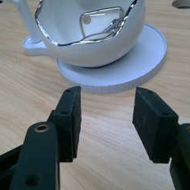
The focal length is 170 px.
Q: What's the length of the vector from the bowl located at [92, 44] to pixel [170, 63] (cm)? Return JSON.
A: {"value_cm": 12.1}
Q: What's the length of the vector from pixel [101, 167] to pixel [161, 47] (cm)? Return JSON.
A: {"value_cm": 18.1}
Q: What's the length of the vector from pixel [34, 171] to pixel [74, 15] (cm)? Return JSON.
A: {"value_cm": 26.4}
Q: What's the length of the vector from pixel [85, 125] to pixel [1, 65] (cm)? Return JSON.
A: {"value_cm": 21.9}
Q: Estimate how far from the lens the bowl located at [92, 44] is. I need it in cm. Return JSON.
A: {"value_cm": 18.1}
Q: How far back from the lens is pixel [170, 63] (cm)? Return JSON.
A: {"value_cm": 23.7}
